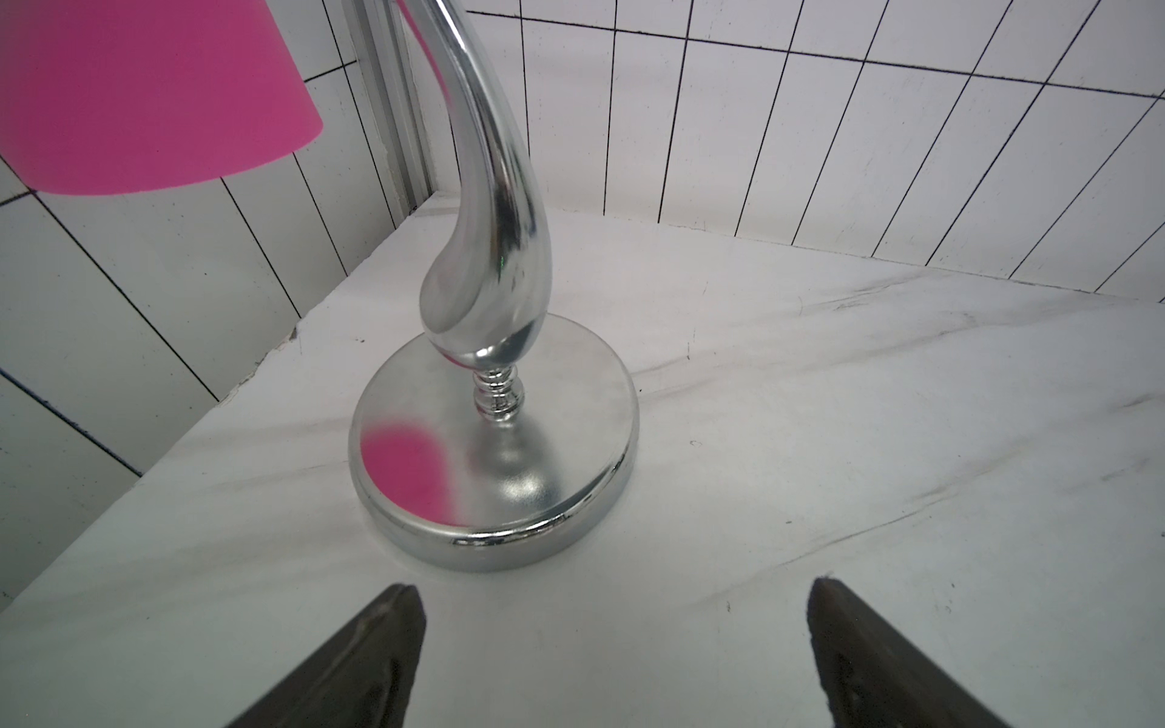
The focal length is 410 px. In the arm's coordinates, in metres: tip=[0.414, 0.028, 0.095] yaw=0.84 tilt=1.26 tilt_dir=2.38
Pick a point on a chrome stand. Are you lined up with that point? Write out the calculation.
Chrome stand: pixel (491, 458)
Going straight down, the gripper lands at: (577, 674)
Offset right in the image ~ -0.042 m
Offset up in the image ~ 0.074 m
Image right, in the arm's axes = (cos(yaw), sin(yaw)) = (cos(0.84), sin(0.84)) = (0.667, 0.745)
Image up, in the arm's axes = (-sin(yaw), cos(yaw)) = (-0.745, 0.667)
Move = offset right * image right + offset up * image up = -0.042 * (0.667, 0.745) + 0.074 * (-0.745, 0.667) = (-0.083, 0.018) m
Goal = tip + move = (0.414, 0.028) + (-0.083, 0.018) = (0.331, 0.046) m
Distance to move = sqrt((-0.083)**2 + 0.018**2) = 0.085 m
Lined up (within 0.02 m)? 0.085 >= 0.02, so no
